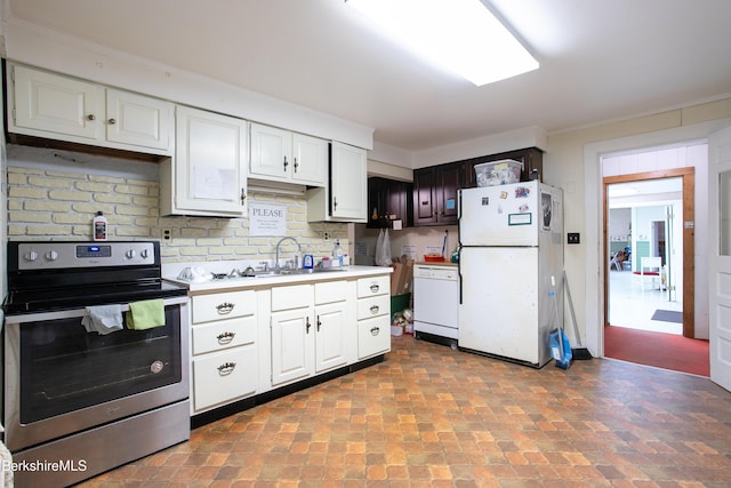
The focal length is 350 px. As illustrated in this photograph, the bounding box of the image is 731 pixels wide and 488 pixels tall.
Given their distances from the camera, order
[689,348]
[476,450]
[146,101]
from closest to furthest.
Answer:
[476,450] → [146,101] → [689,348]

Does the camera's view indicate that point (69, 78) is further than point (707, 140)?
No

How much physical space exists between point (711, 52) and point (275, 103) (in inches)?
118

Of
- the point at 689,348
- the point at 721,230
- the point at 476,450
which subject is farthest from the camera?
the point at 689,348

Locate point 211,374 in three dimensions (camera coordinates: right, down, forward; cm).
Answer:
(-98, 83, 227)

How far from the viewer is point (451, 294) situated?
12.8 feet

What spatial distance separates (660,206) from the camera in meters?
9.02

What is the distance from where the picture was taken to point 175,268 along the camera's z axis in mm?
2656

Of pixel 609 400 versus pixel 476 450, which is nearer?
pixel 476 450

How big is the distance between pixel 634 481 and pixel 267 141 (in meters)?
3.14

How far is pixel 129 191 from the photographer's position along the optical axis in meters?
2.49

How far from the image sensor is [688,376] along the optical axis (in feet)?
9.93

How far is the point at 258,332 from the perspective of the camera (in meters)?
2.50

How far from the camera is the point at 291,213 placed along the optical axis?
3402mm

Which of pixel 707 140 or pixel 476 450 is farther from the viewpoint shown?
pixel 707 140

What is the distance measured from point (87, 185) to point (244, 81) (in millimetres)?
1274

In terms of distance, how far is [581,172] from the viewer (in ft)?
12.0

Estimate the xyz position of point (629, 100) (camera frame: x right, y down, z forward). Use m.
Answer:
(2.23, -1.21, 2.98)

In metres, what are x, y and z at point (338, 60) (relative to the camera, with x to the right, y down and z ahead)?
(-0.18, -1.20, 2.32)

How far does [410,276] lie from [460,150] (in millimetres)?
1812

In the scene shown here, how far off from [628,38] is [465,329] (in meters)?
2.72

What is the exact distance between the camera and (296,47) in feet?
7.13

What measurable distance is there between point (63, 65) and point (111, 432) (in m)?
2.04
